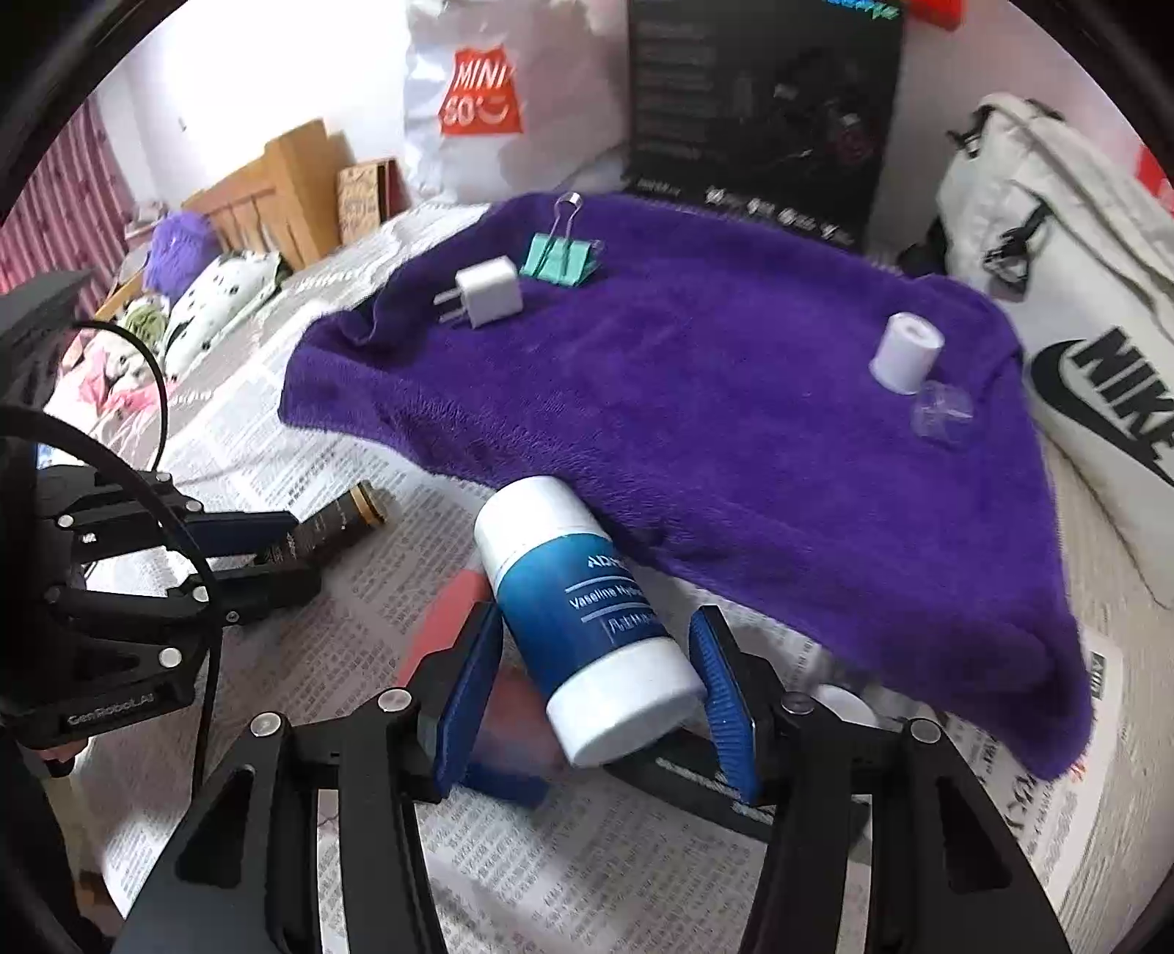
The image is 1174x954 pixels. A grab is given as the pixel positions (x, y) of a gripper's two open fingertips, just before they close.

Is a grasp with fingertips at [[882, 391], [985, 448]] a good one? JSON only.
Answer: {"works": true}

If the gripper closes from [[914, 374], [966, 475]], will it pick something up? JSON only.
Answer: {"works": false, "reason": "blocked"}

